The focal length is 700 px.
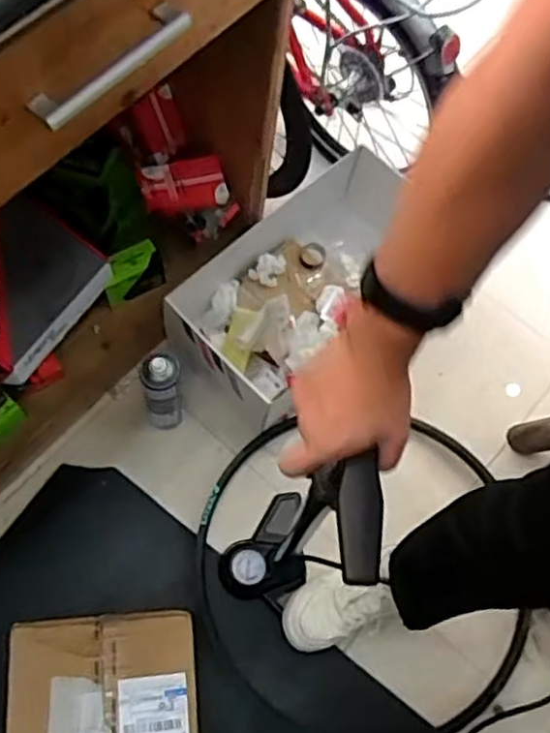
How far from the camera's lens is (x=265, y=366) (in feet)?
4.36

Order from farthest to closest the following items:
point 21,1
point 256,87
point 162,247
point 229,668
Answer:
point 162,247 → point 229,668 → point 256,87 → point 21,1

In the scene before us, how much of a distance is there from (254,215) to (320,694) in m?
0.84

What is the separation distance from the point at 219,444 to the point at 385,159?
64.5 centimetres

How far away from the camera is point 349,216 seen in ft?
4.84

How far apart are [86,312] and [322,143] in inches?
24.46

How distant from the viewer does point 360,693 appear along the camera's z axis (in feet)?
3.79

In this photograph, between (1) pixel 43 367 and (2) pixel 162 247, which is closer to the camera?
(1) pixel 43 367

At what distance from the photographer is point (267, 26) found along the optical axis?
35.20 inches

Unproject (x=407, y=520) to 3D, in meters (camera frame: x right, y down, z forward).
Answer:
(0.251, 0.301, 1.370)

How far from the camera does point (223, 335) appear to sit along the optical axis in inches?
53.68

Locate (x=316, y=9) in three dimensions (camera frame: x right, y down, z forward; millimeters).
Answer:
(70, -650, 1289)

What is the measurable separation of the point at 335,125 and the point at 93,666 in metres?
1.15

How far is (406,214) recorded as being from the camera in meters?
0.39

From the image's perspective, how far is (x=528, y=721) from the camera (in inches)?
45.29

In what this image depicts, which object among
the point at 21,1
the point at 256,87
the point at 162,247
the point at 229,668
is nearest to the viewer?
the point at 21,1

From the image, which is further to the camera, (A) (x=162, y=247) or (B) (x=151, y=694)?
(A) (x=162, y=247)

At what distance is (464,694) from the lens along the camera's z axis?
1.17 m

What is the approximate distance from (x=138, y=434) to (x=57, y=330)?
25.8 centimetres

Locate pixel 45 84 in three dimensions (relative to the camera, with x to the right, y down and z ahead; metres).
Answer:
(-0.223, -0.271, 0.666)

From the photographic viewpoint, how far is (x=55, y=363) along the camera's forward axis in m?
1.16

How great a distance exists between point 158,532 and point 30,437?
281 millimetres
